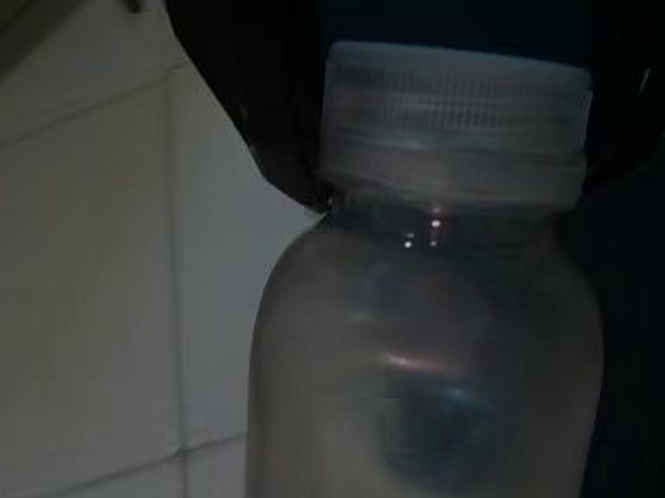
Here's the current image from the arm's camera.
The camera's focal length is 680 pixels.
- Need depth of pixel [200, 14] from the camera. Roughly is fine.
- 66 millimetres.
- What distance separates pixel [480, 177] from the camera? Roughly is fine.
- 77 millimetres.
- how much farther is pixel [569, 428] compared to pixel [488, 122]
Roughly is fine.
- 22 millimetres.
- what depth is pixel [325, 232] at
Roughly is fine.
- 91 millimetres.
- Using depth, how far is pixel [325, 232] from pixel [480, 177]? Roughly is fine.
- 23 millimetres.
